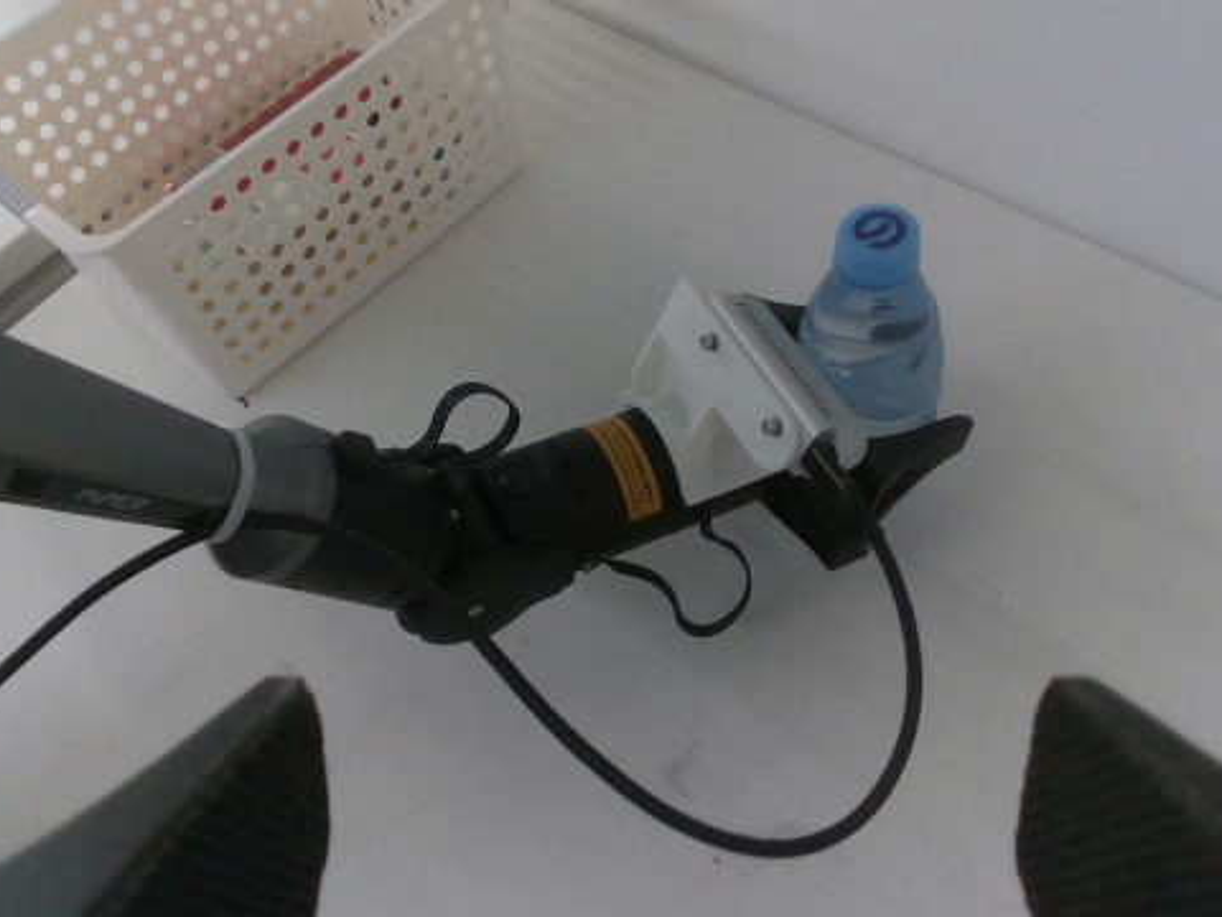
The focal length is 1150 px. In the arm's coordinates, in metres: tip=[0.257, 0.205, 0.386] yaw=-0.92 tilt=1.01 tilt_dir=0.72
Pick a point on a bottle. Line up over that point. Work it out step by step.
Bottle: pixel (869, 332)
Going straight down, the gripper lands: below the image
Gap right in the image ~ 0.069 m
Gap up in the image ~ 0.267 m
Image right, in the arm's axes = (cos(yaw), sin(yaw)) = (cos(-0.92), sin(-0.92)) = (0.606, -0.796)
Image up, in the arm's axes = (-sin(yaw), cos(yaw)) = (0.796, 0.606)
Move = gap right * image right + gap up * image up = 0.069 * (0.606, -0.796) + 0.267 * (0.796, 0.606) = (0.254, 0.107) m
Target = tip + move = (0.257, 0.205) + (0.254, 0.107) = (0.511, 0.312) m
Length of the move = sqrt(0.254**2 + 0.107**2) = 0.276 m
Lined up already (within 0.02 m)? 0.276 >= 0.02, so no
